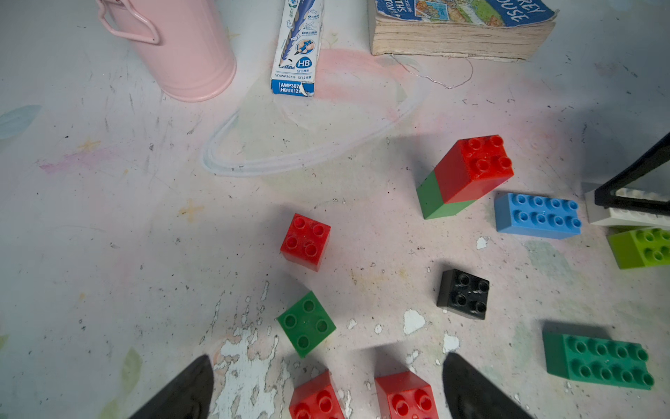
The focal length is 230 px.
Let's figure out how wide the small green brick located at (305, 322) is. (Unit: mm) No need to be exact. 31 mm.
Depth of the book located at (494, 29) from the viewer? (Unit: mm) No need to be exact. 261 mm.
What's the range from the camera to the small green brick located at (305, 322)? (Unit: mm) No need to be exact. 171 mm.
